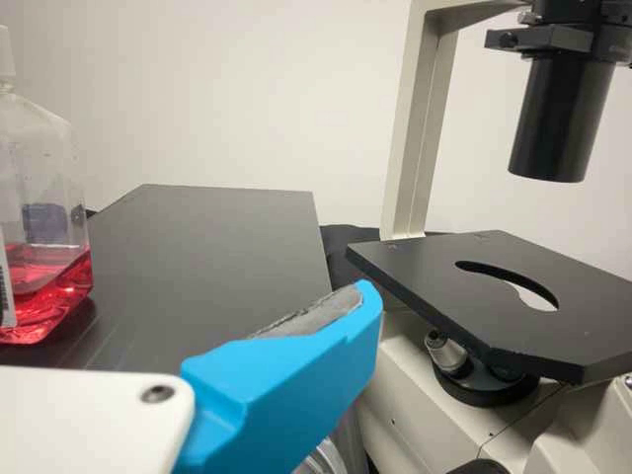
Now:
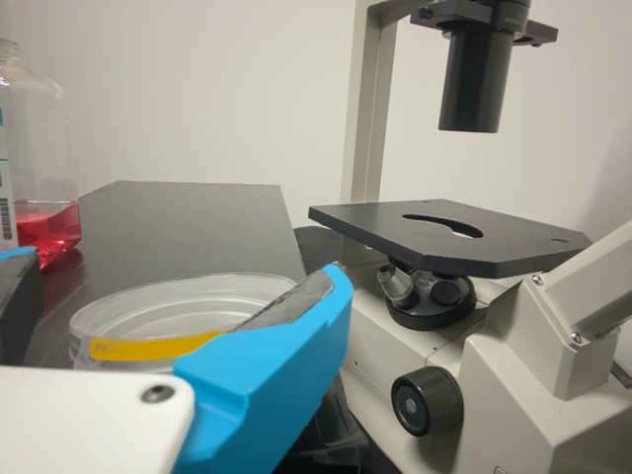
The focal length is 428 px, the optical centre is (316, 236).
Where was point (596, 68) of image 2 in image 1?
out of view
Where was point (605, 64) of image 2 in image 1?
out of view
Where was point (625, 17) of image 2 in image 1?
out of view
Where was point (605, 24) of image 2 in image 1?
out of view
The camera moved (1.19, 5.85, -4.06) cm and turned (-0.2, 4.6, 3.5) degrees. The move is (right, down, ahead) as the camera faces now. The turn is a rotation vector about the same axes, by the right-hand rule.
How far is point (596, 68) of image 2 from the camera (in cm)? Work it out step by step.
In image 1: out of view, so can't triangulate
Estimated depth: about 57.4 cm
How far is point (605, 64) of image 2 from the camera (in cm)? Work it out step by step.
In image 1: out of view, so can't triangulate
Estimated depth: about 56.1 cm
